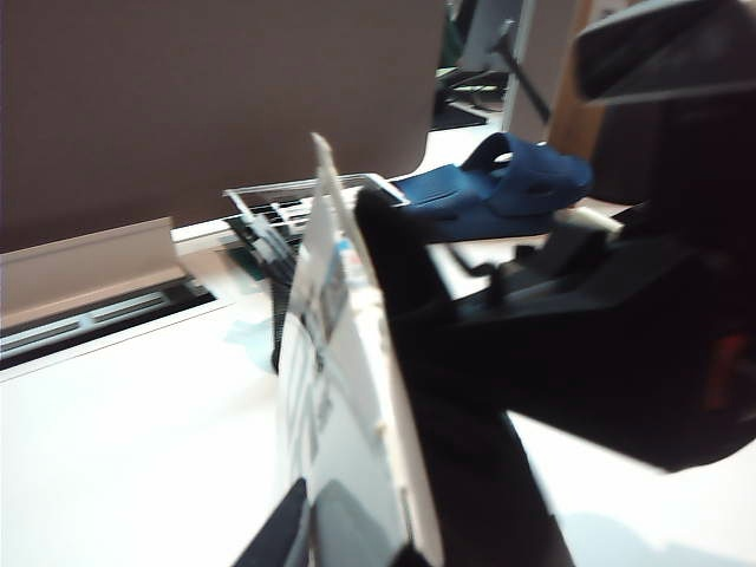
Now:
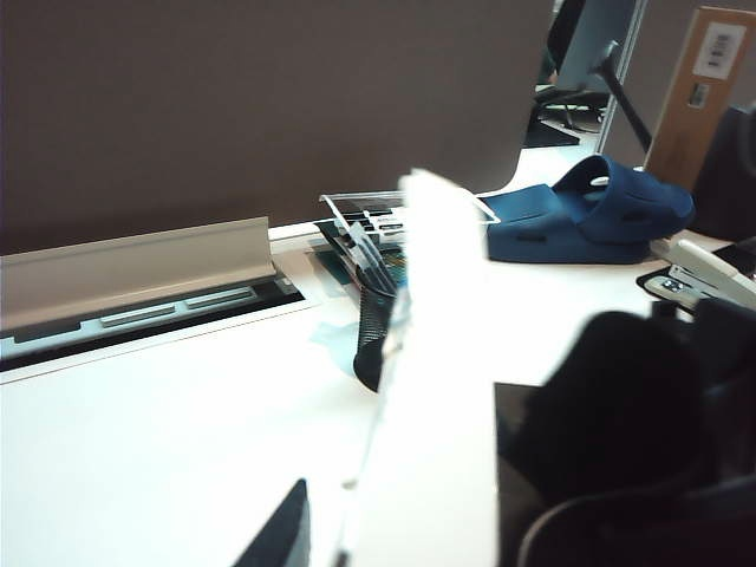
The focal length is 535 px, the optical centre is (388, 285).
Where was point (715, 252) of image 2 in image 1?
[613, 216]
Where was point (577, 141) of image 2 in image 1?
[484, 120]
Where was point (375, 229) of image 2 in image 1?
[283, 221]
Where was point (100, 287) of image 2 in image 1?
out of view
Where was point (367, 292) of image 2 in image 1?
[277, 285]
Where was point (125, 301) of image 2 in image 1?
[26, 318]
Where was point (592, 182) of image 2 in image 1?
[496, 159]
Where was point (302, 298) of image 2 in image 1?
[214, 298]
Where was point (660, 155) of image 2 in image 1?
[559, 129]
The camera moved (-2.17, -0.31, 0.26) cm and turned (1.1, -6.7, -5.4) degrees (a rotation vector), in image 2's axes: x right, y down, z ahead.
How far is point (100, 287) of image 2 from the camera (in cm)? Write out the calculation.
Match in image 1: out of view, so can't triangulate
Estimated depth ≈ 53.3 cm
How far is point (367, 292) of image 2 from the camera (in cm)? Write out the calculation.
Match in image 1: (277, 285)
Lens distortion: small
Corrected for the turn = (277, 285) rotated by (-1.1, 6.7, 5.4) degrees = (341, 288)
Parallax in x = 341 − 367 = -26 px
Pixels from centre = 341 − 388 = -47 px
Depth = (focal length × move right − pixels from centre × move ahead) / parallax = (535 × (-2.17) − (-47) × 0.26) / (-26) = (-1160.95 − (-12.22)) / (-26) = -1148.73 / (-26) = 44.2 cm
